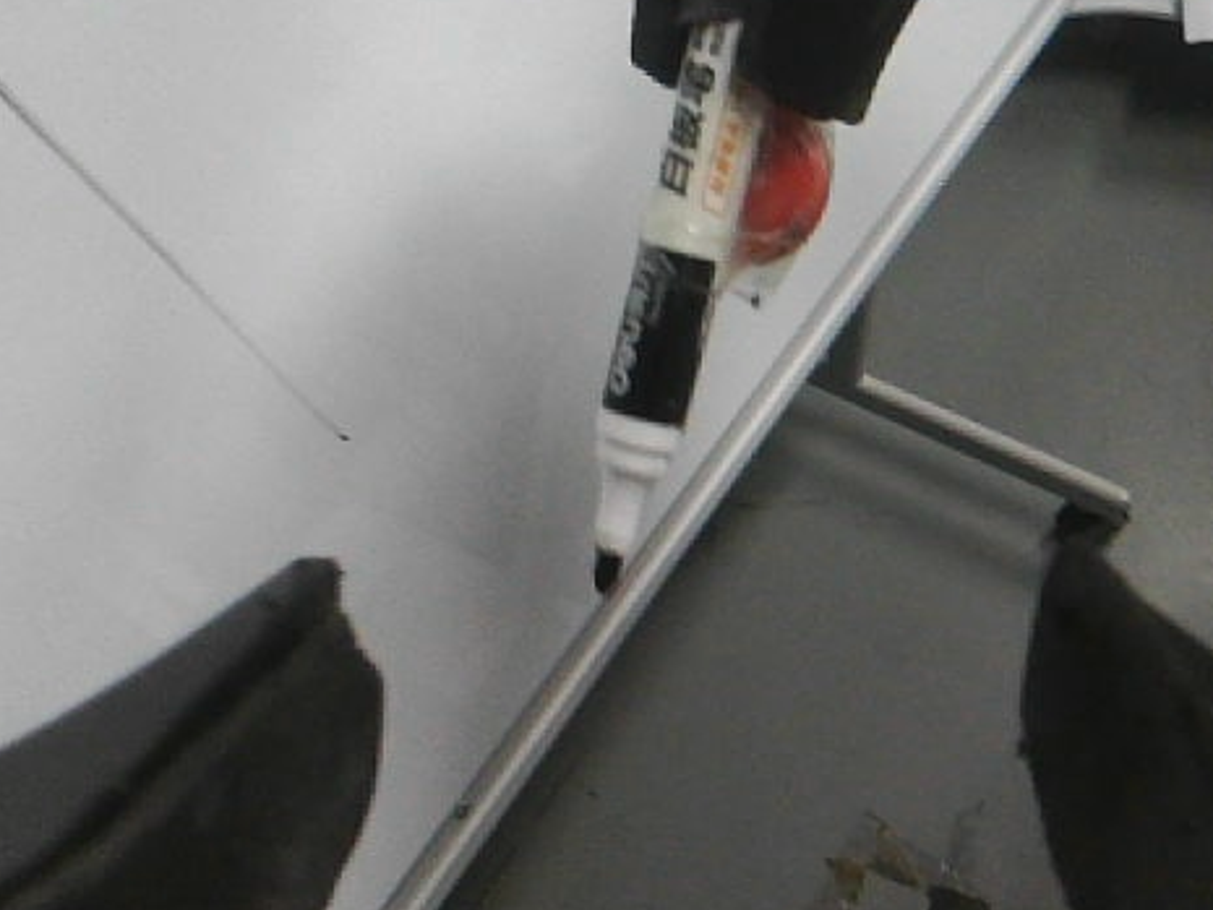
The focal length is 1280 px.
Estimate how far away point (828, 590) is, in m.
1.327
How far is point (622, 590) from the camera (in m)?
0.456
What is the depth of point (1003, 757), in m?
1.210
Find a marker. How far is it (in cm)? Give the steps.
Location: (689, 230)
Endpoints: (600, 590), (739, 28)
Apparent span = √((739 - 600)² + (590 - 28)²) = 579 px
Real span ≈ 9.0 cm
Depth = focal length × real span / apparent span = 1280 × 9.0 / 579 = 19.9 cm
